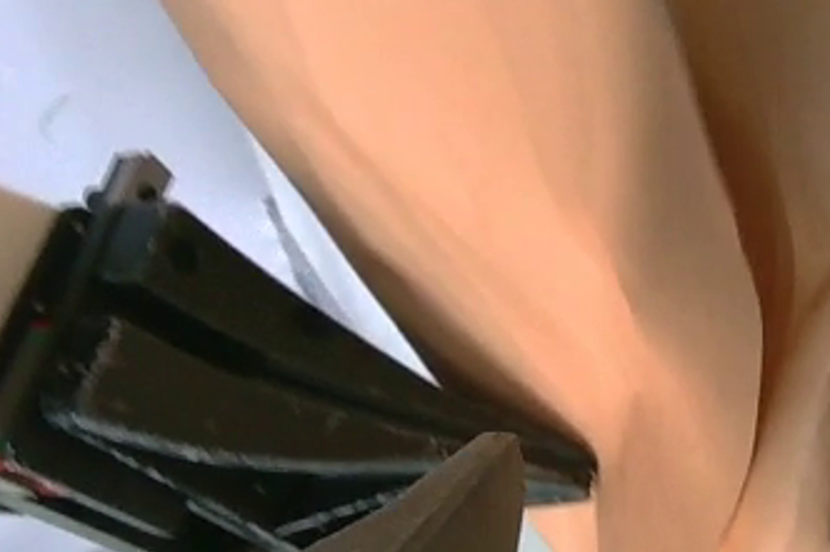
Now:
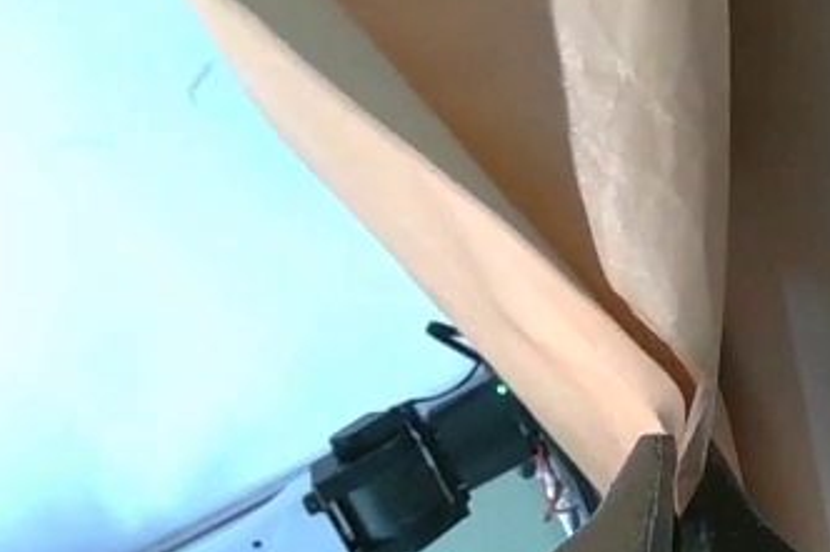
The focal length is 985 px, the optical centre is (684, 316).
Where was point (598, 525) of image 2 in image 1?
on the gripper
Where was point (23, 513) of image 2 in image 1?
out of view
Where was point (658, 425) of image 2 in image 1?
moved
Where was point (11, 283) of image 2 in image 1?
out of view
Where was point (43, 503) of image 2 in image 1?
out of view
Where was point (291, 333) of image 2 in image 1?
hidden
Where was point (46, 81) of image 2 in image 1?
out of view
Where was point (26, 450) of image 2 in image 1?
out of view
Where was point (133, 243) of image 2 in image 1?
out of view
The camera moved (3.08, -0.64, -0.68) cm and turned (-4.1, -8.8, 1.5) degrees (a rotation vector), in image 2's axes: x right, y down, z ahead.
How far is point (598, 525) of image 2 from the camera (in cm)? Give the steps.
Match in image 1: it moves with the camera, so can't triangulate
Estimated depth ≈ 10.2 cm
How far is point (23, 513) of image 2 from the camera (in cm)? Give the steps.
Match in image 1: out of view, so can't triangulate
Estimated depth ≈ 87.3 cm
